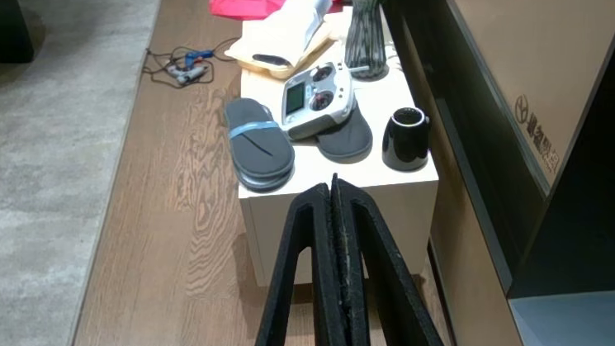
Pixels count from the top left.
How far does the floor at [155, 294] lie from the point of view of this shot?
Somewhere near 131.5 centimeters.
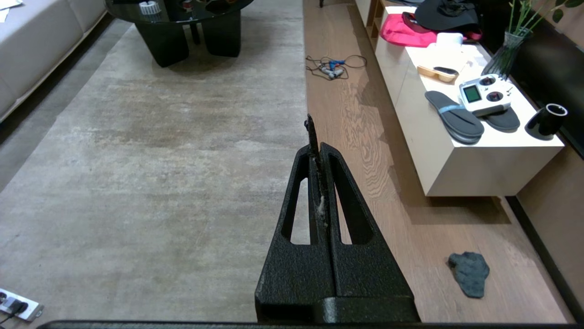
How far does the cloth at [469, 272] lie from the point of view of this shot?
Somewhere near 107.5 centimeters.
